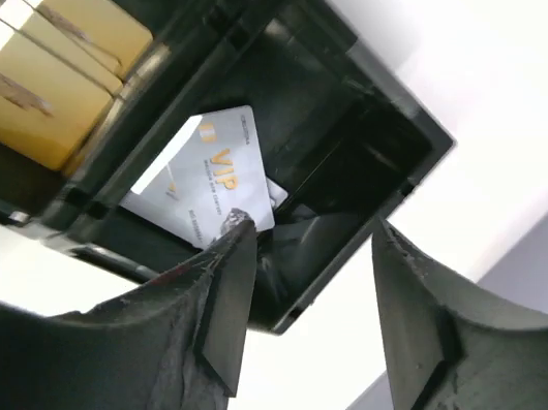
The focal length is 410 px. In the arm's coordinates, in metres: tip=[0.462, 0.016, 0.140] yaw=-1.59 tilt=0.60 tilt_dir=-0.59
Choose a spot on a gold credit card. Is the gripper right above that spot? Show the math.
Gold credit card: at (48, 105)
Spot straight below the gripper: (253, 143)
Offset right in the image ≈ -0.103 m
Offset up in the image ≈ 0.029 m
Image right, in the arm's axes = (cos(yaw), sin(yaw)) = (cos(-1.59), sin(-1.59)) = (-0.019, -1.000)
Image up, in the arm's axes = (-sin(yaw), cos(yaw)) = (1.000, -0.019)
Move = offset right · image right + offset up · image up = -0.103 · (-0.019, -1.000) + 0.029 · (1.000, -0.019) = (0.031, 0.102) m
Target = tip + move = (0.462, 0.016) + (0.031, 0.102) = (0.493, 0.118) m
Length of the move = √(0.031² + 0.102²) = 0.107 m
Lined up (within 0.02 m)? 0.107 ≥ 0.02, so no
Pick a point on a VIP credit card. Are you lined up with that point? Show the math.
VIP credit card: at (208, 172)
Spot straight below the gripper: (253, 143)
Offset right in the image ≈ -0.028 m
Offset up in the image ≈ -0.016 m
Image right, in the arm's axes = (cos(yaw), sin(yaw)) = (cos(-1.59), sin(-1.59)) = (-0.019, -1.000)
Image up, in the arm's axes = (-sin(yaw), cos(yaw)) = (1.000, -0.019)
Move = offset right · image right + offset up · image up = -0.028 · (-0.019, -1.000) + (-0.016) · (1.000, -0.019) = (-0.015, 0.028) m
Target = tip + move = (0.462, 0.016) + (-0.015, 0.028) = (0.447, 0.044) m
Length of the move = √((-0.015)² + 0.028²) = 0.032 m
Lined up (within 0.02 m)? 0.032 ≥ 0.02, so no
